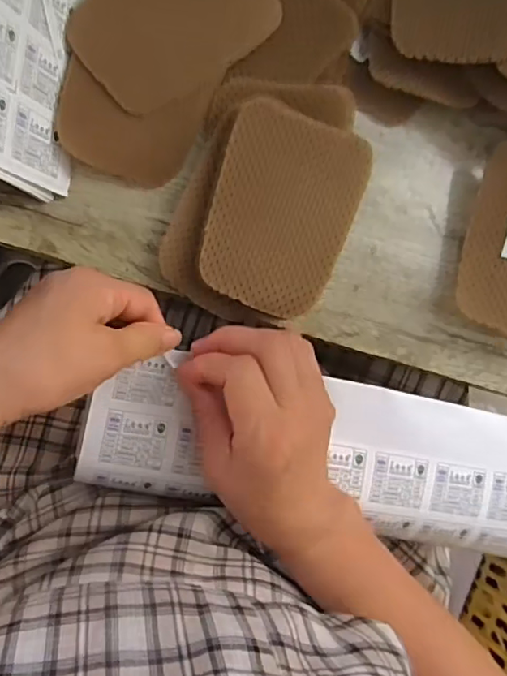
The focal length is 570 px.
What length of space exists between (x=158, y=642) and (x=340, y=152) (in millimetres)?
305

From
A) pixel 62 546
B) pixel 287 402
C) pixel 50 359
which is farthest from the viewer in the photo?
pixel 62 546

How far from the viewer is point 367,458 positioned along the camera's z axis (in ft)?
1.29

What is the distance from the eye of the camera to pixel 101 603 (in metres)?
0.24

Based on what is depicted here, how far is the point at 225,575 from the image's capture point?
32.4 cm

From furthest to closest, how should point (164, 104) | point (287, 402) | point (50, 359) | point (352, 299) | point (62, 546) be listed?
point (352, 299), point (164, 104), point (62, 546), point (287, 402), point (50, 359)

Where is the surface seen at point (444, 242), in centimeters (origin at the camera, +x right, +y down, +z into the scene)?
(14.2, -7.1, 45.3)

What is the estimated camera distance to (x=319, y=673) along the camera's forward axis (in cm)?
23.8

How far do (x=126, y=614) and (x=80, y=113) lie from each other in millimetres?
292

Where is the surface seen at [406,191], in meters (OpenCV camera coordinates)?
(0.109, -0.104, 0.431)

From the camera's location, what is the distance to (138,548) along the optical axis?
0.32 metres

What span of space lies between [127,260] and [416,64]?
0.772 ft

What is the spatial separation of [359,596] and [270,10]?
0.37 meters

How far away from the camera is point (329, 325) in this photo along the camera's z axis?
41.0cm

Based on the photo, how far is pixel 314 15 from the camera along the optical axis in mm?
396

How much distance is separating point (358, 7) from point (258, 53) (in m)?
0.08

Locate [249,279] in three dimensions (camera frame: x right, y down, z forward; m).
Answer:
(-0.004, -0.037, 0.371)

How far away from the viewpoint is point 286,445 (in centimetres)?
29.3

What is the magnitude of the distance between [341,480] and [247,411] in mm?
124

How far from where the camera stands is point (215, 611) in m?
0.25

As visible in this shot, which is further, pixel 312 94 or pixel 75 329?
pixel 312 94

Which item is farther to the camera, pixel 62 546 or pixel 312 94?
pixel 312 94

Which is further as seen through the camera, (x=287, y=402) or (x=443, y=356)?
(x=443, y=356)
